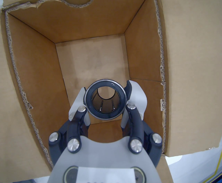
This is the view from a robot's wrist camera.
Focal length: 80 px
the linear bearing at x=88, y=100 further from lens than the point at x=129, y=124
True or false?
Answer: true
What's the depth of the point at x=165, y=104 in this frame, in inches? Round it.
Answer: 5 inches
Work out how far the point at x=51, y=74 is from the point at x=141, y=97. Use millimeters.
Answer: 220 millimeters
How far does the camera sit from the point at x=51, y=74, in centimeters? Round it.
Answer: 21 centimeters
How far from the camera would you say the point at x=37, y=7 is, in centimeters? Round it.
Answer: 11 centimeters
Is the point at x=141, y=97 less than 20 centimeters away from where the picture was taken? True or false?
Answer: true
